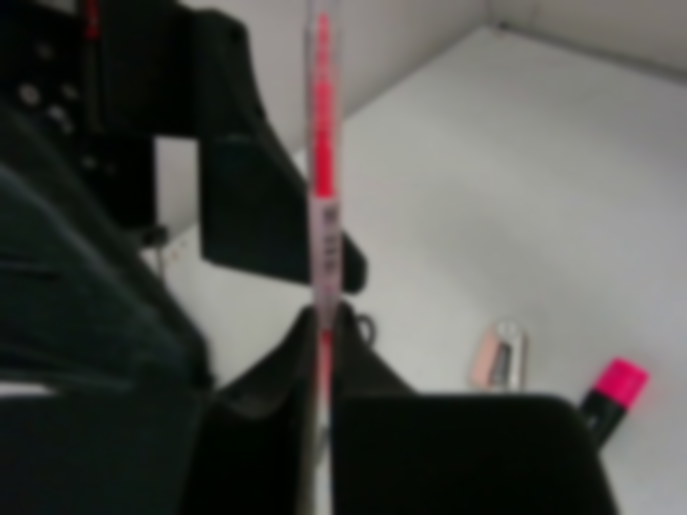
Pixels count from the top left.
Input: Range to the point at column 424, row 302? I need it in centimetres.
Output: Around 46 cm.
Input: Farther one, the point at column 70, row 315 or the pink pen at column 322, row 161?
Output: The pink pen at column 322, row 161.
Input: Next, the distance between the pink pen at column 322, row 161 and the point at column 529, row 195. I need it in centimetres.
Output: Around 42 cm.
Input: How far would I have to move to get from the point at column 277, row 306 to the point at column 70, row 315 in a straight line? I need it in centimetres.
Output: Around 47 cm.
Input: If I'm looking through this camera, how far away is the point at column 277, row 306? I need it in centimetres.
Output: Around 55 cm.
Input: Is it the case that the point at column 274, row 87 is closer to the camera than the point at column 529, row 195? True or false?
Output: False.
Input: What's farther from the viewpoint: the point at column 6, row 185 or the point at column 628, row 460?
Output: The point at column 628, row 460.
